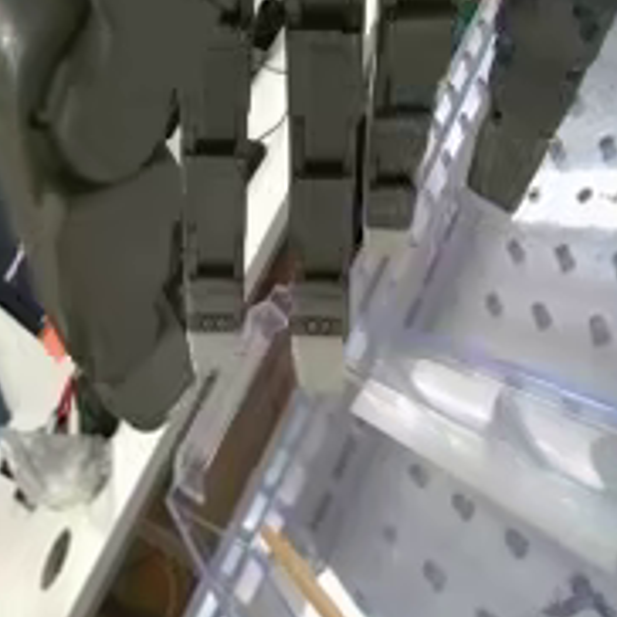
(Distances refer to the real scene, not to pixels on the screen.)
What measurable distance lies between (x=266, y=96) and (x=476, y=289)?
68.3 centimetres

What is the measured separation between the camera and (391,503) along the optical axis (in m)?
0.220

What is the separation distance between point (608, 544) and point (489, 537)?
4.1 cm

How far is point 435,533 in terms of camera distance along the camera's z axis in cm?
19.9

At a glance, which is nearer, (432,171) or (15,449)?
(432,171)

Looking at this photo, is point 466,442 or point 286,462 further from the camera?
point 286,462

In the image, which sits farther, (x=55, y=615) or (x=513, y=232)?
(x=55, y=615)

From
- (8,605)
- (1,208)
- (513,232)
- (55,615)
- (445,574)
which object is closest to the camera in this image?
(445,574)

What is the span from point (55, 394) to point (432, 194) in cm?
88.6

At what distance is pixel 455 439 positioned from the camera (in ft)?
0.680

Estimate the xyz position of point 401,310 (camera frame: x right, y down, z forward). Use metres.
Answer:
(0.056, 0.001, 0.285)

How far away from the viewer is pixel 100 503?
576 mm

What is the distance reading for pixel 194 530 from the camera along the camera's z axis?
24.0 cm

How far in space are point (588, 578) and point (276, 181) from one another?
1.816 feet

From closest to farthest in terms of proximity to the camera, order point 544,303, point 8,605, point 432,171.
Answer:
point 544,303, point 432,171, point 8,605

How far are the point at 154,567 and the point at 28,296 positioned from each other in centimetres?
107.0

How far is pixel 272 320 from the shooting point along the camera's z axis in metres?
0.257

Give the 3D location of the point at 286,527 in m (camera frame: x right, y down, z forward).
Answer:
(-0.012, 0.092, 0.261)

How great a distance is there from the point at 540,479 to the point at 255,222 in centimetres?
50.5

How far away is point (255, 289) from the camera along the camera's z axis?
606 mm

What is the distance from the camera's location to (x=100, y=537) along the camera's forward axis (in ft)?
1.761

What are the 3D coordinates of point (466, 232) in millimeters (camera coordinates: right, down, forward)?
(93, -34, 277)

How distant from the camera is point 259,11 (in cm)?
100.9
